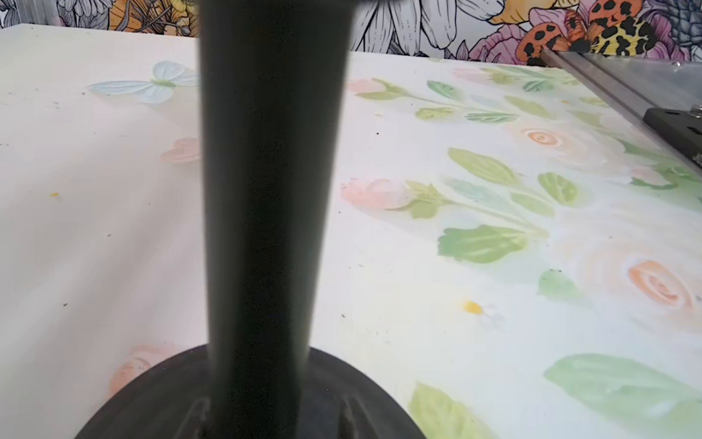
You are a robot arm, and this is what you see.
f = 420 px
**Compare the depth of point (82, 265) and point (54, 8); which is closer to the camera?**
point (82, 265)

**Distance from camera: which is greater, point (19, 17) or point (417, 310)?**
point (19, 17)

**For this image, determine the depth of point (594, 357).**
about 7.3 inches

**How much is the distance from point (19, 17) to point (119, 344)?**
about 25.8 inches

